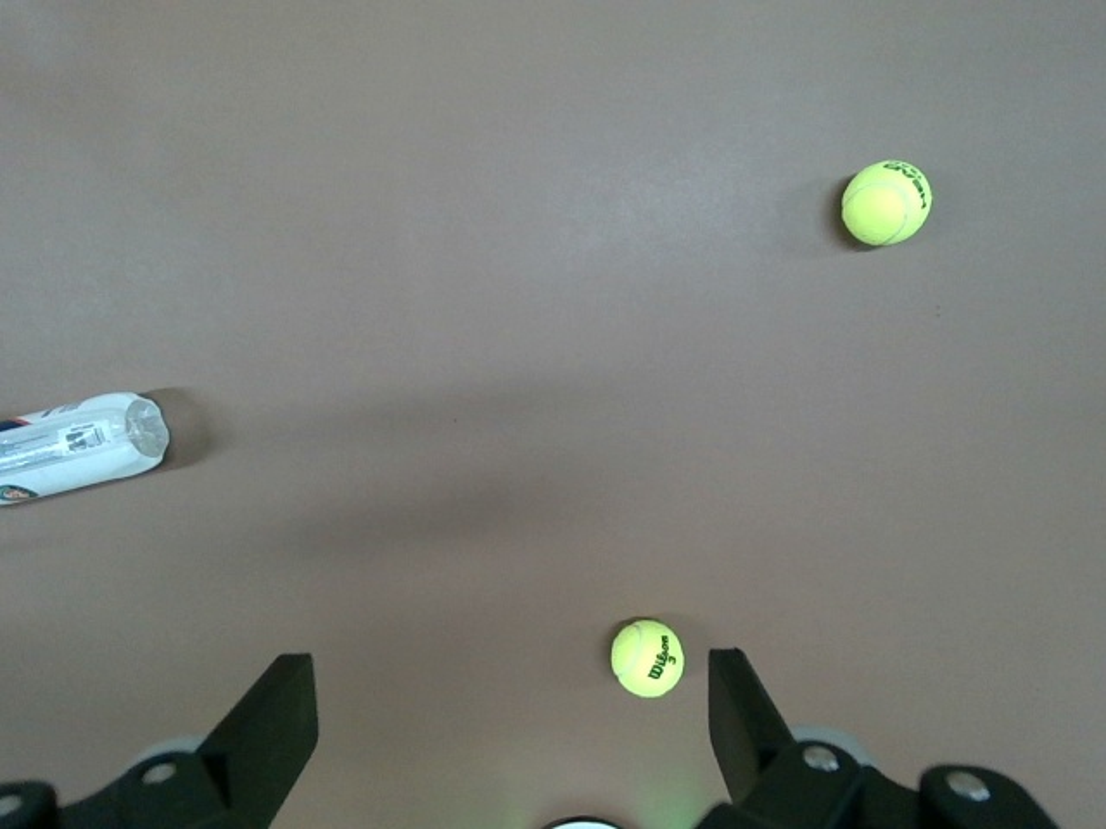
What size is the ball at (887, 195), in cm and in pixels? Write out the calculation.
True span ≈ 6.5 cm
Edge pixels: (887, 161), (887, 244)
Span in the image = 244 - 161 = 83 px
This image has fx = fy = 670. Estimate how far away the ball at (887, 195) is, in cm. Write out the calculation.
Depth = focal length × true span / span in the image = 670 × 6.5 / 83 = 52.5 cm
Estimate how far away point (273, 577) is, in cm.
65.8
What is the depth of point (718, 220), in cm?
58.3
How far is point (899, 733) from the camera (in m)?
0.678
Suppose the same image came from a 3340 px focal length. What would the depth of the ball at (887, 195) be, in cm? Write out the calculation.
Depth = focal length × true span / span in the image = 3340 × 6.5 / 83 = 261.6 cm
